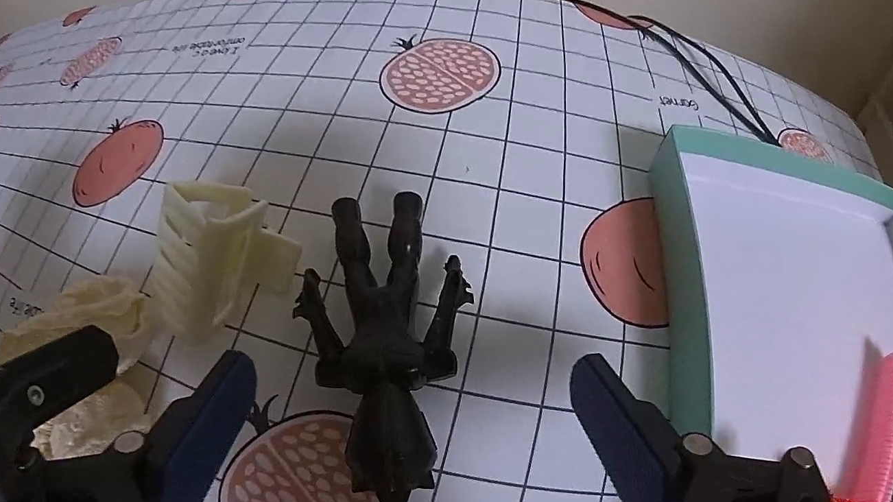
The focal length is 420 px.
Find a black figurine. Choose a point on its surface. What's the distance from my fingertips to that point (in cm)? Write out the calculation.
Where the fingertips would meet: pixel (413, 353), depth ≈ 12.9 cm
Black figurine: pixel (392, 447), depth ≈ 10.8 cm
Forward = object depth - fingertip depth = 10.8 - 12.9 = -2.1 cm
Right of the fingertips ≈ -0.6 cm
Down from the fingertips ≈ 2.2 cm
Total distance = √(forward² + right² + down²) = √((-2.1)² + (-0.6)² + 2.2²) = 3.1 cm
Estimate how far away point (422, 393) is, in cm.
13.9
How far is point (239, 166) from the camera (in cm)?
19.5
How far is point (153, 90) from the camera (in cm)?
23.7
